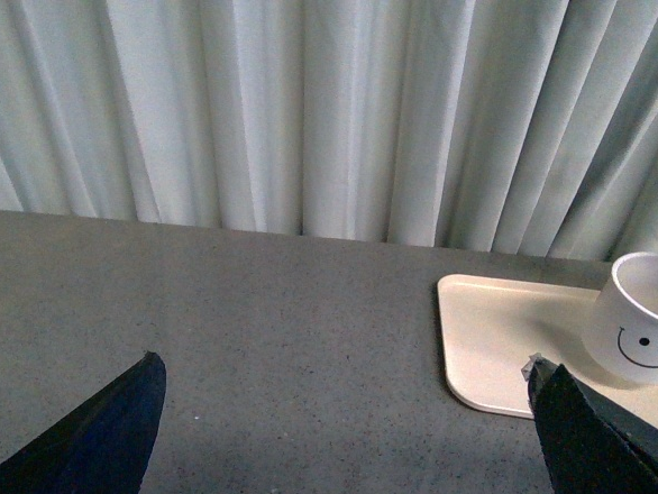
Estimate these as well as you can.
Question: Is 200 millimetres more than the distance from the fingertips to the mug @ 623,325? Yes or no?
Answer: No.

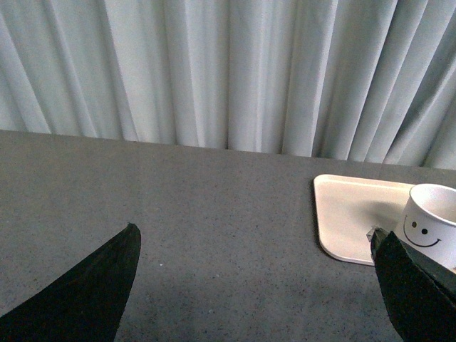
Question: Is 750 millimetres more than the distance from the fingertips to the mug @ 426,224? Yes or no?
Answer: Yes.

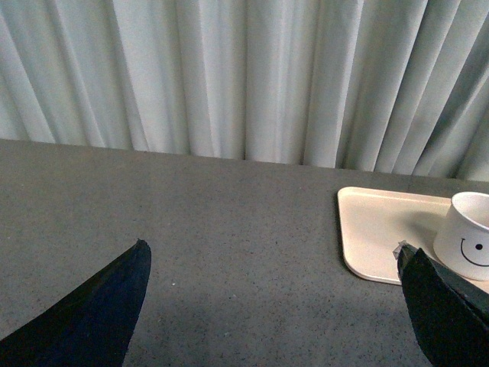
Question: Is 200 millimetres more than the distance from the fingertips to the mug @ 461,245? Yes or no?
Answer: No.

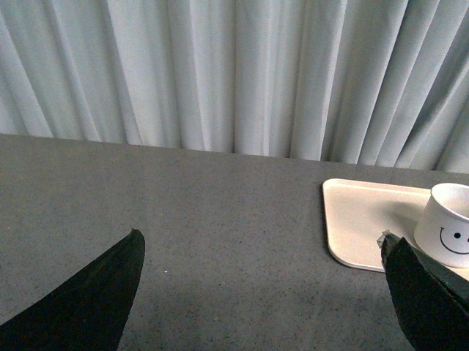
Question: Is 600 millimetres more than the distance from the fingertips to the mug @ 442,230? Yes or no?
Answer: Yes.

